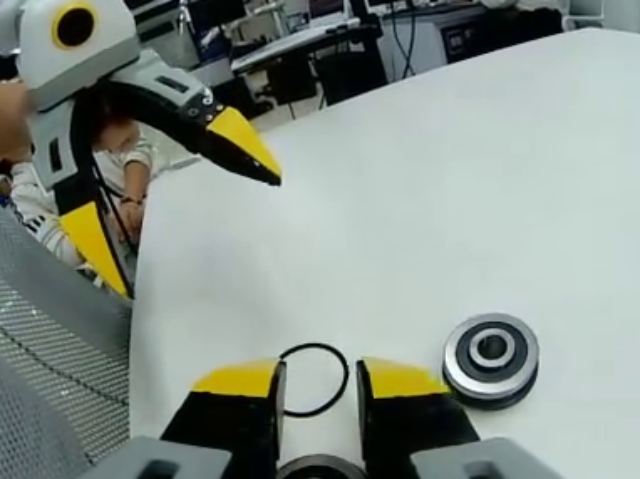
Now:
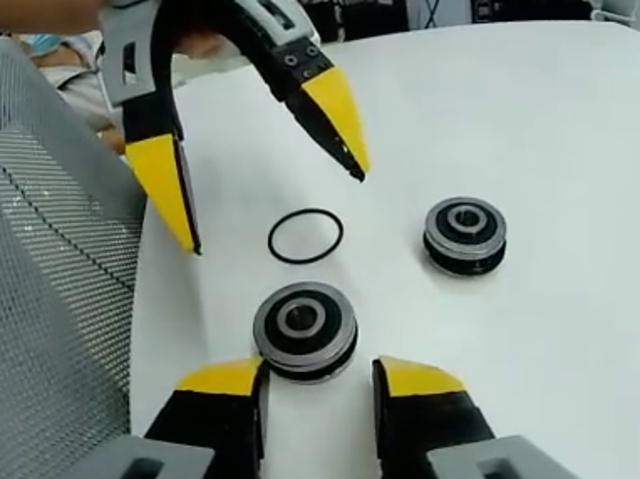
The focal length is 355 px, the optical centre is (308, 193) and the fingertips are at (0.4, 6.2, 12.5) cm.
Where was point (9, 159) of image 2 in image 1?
out of view
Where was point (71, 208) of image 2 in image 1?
[56, 348]
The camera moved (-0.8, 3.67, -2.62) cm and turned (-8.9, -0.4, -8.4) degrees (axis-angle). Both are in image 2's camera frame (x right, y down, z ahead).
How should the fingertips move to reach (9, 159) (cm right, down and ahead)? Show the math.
Match in image 1: out of view, so can't triangulate
Estimated depth ≈ 16.4 cm
Right of the camera ≈ -18.9 cm
Down from the camera ≈ -2.1 cm
Offset = (right, down, depth) − fingertips = (-18.9, -2.1, 16.4) − (0.4, 6.2, 12.5) = (-19.3, -8.3, 3.9) cm
Is that point where the fingertips would close? no
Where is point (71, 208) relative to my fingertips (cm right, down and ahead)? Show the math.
Match in image 1: (56, 348)
Lens distortion: too large to triangulate
Estimated depth ≈ 20.2 cm
Right of the camera ≈ -16.1 cm
Down from the camera ≈ 1.0 cm
Offset = (right, down, depth) − fingertips = (-16.1, 1.0, 20.2) − (0.4, 6.2, 12.5) = (-16.5, -5.2, 7.7) cm
Is that point where the fingertips would close? no
